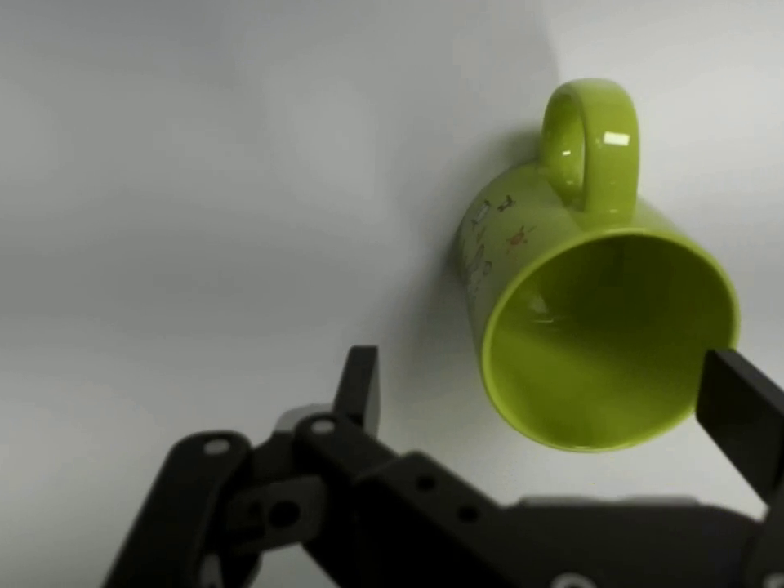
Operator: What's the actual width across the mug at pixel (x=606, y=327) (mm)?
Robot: ~71 millimetres
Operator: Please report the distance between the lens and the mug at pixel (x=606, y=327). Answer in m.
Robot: ~0.258 metres
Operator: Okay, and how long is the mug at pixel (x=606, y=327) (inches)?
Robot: ~4.6 inches
